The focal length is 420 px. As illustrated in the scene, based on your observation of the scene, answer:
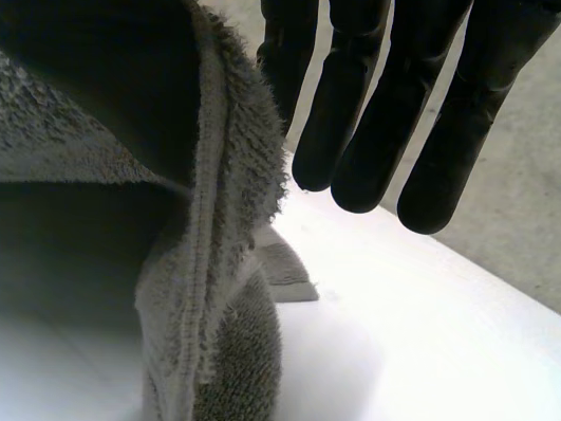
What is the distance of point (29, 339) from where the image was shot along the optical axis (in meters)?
0.199

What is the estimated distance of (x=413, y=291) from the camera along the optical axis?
0.430 m

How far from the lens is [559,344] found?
0.472 meters

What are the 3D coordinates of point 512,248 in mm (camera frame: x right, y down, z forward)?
(344, 56, 598)

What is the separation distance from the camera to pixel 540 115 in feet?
1.822

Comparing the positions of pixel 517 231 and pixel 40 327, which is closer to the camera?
pixel 40 327

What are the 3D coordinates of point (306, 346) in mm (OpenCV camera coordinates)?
(18, 92, 279)

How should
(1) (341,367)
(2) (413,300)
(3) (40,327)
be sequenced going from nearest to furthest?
(3) (40,327)
(1) (341,367)
(2) (413,300)

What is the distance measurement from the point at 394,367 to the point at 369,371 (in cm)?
2.7

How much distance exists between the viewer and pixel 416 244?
1.908 feet

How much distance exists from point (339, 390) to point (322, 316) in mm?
71

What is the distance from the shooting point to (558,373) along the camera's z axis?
1.313 ft

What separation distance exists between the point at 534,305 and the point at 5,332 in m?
0.614

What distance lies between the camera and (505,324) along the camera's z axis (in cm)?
45.7

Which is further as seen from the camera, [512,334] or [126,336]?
[512,334]

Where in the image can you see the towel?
(217, 237)

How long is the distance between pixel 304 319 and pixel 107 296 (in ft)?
0.454

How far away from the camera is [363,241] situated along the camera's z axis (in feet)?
1.636
